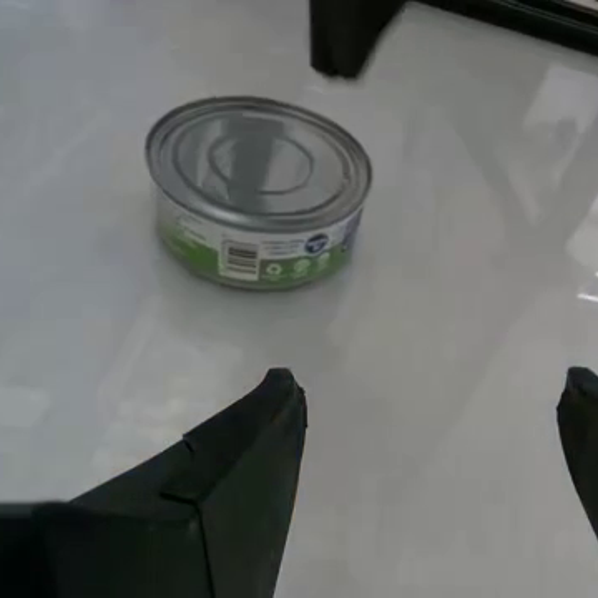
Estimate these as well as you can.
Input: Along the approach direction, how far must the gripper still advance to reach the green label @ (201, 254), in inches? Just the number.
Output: 3.6
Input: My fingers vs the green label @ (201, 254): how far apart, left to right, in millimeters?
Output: left: 75
